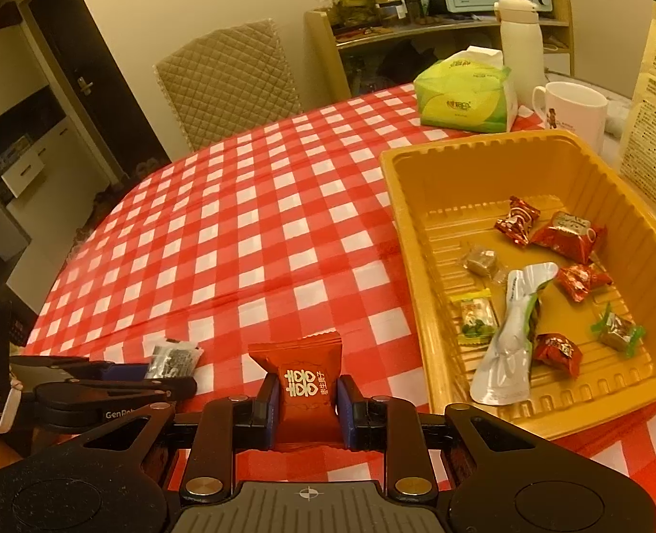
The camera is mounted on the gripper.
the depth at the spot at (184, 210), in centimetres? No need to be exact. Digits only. 50
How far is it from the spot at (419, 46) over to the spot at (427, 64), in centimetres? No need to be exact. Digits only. 9
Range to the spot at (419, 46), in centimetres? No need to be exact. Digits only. 118
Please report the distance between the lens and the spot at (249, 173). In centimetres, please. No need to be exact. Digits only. 52
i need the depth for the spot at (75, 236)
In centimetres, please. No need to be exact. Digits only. 219
